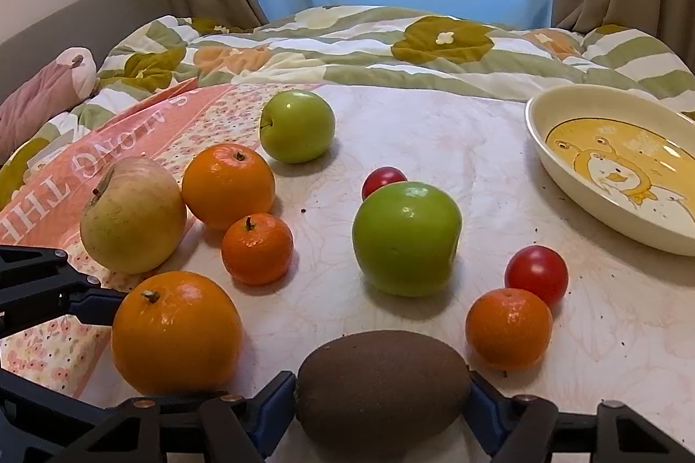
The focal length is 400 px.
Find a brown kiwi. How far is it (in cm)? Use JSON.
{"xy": [383, 384], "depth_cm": 11.7}
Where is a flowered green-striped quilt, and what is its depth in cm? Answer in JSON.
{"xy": [370, 46], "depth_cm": 88.4}
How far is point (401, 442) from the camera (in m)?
0.12
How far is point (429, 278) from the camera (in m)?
0.17
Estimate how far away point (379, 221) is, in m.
0.17
